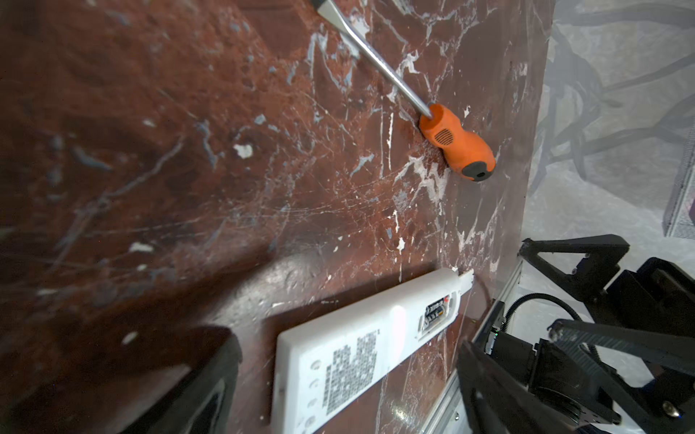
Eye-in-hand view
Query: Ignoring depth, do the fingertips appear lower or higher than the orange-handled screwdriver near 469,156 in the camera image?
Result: lower
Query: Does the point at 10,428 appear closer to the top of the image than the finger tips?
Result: no
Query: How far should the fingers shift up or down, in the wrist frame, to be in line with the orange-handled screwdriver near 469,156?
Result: up by 4 cm
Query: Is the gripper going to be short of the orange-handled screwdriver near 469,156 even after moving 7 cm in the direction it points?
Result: yes
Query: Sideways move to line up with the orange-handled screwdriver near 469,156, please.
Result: right by 10 cm
